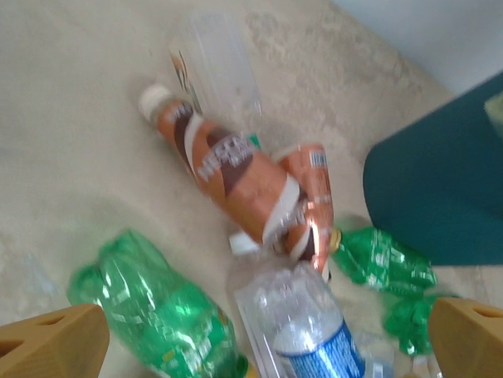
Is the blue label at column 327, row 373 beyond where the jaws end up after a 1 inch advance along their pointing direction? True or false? True
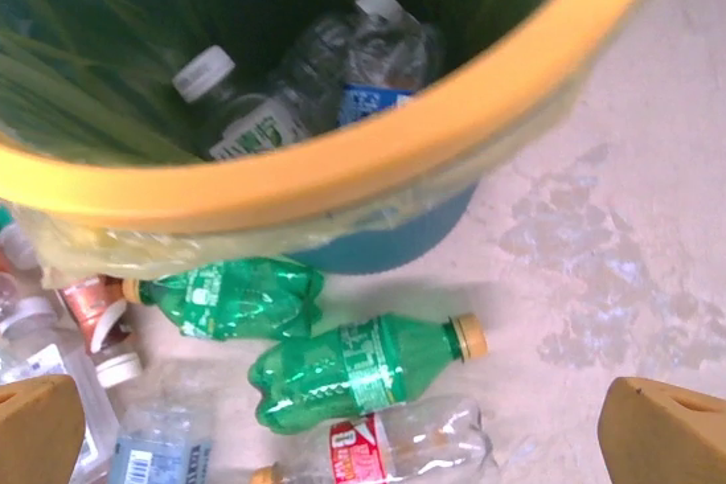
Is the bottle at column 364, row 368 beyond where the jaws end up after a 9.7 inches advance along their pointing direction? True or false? False
